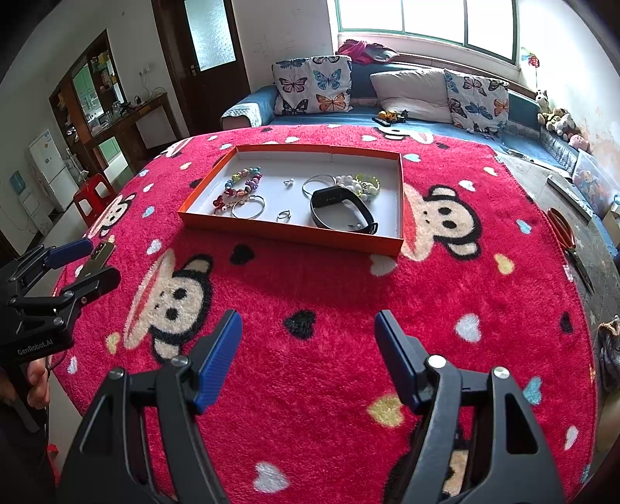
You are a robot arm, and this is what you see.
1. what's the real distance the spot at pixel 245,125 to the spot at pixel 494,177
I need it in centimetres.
129.7 centimeters
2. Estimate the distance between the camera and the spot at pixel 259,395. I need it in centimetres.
17.2 centimeters
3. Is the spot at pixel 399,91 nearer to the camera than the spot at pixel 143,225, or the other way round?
The spot at pixel 143,225
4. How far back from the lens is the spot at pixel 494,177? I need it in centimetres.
32.8 centimeters
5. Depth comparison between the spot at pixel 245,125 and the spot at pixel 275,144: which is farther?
The spot at pixel 245,125
